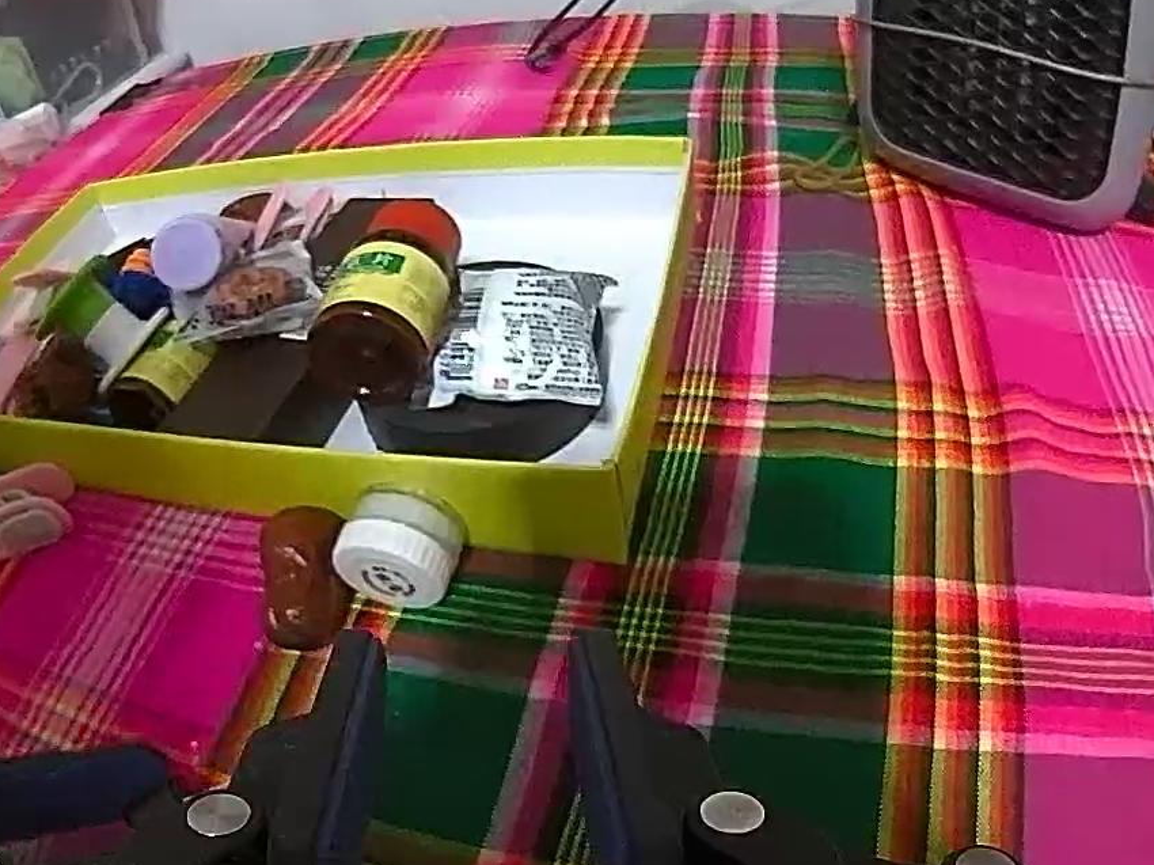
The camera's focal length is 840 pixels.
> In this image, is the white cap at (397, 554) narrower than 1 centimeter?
nope
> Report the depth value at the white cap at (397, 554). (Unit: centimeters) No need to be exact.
18 centimeters
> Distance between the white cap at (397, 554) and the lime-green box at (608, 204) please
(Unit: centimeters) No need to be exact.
17 centimeters
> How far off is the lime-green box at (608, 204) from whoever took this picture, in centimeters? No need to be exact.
29 centimeters
